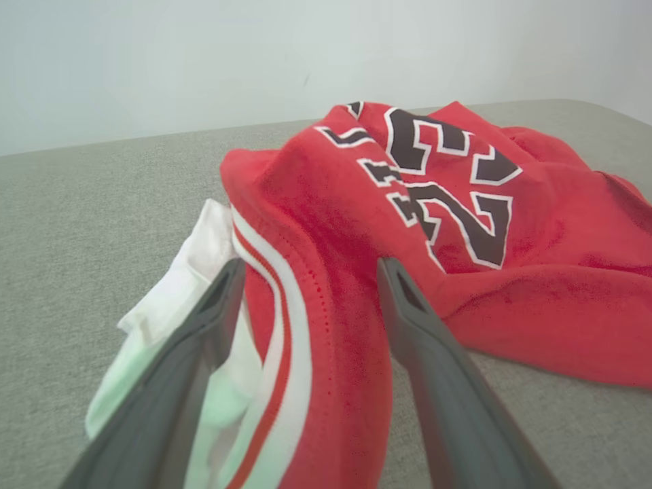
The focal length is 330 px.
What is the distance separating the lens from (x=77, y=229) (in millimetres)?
208

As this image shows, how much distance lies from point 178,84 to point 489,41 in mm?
552

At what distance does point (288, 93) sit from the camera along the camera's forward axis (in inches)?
21.42

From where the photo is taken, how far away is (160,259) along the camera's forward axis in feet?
0.642

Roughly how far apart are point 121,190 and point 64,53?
314 mm

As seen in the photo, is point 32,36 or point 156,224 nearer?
point 156,224

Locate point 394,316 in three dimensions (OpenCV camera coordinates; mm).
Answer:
(18, 19, 87)

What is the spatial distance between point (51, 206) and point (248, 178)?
7.83 inches

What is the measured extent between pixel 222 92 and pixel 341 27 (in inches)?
8.27

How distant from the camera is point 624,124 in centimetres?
45.3

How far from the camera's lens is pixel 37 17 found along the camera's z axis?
0.370 meters

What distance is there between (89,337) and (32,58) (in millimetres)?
455

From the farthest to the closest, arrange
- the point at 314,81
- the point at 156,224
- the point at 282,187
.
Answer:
the point at 314,81 → the point at 156,224 → the point at 282,187

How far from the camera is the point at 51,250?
0.191 m

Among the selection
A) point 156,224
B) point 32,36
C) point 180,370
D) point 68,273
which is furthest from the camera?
point 32,36

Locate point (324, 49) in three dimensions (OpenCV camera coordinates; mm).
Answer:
(-3, -308, 524)

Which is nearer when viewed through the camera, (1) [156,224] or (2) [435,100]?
(1) [156,224]

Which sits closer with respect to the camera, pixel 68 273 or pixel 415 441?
pixel 415 441

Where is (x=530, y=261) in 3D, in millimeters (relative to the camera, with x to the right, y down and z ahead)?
(122, 10, 200)

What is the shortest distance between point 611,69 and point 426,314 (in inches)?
39.74

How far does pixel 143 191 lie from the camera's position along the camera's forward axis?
24.9 centimetres

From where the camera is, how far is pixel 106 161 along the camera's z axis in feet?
0.951

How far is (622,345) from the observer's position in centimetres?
16.6
